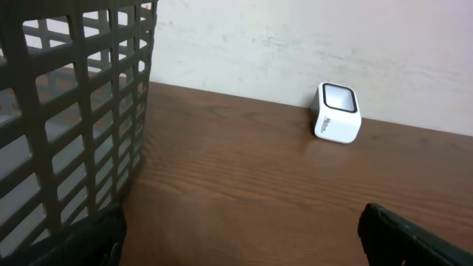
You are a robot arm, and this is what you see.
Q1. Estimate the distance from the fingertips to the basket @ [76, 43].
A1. around 12 centimetres

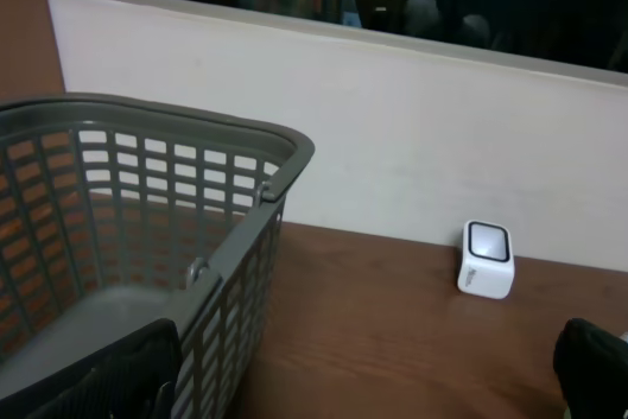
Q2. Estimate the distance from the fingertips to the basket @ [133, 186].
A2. around 45 centimetres

